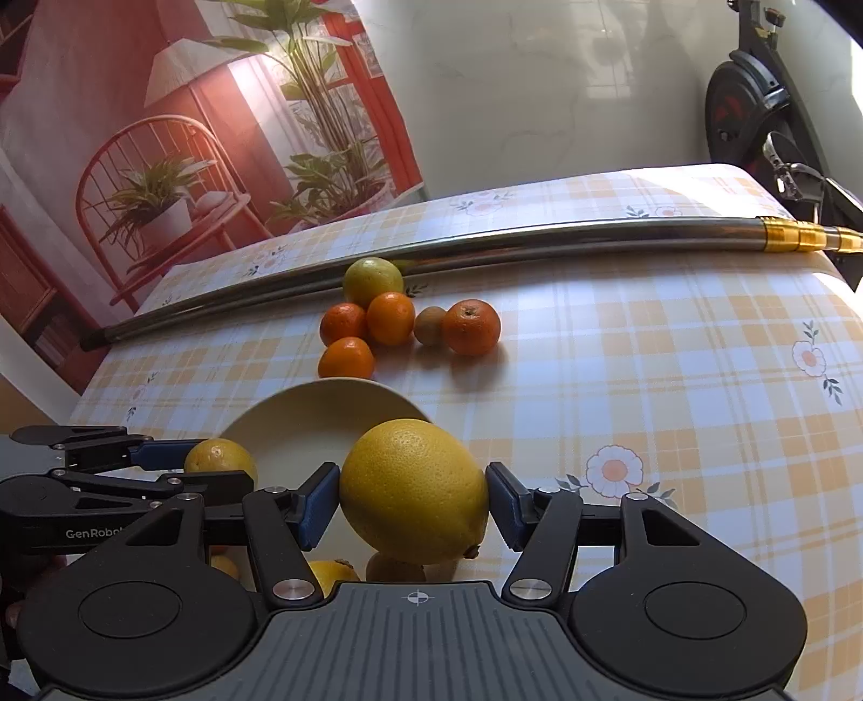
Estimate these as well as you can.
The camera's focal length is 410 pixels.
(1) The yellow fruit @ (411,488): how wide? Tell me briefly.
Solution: 4.6 cm, roughly.
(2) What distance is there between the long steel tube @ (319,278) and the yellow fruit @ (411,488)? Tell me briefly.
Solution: approx 28.5 cm
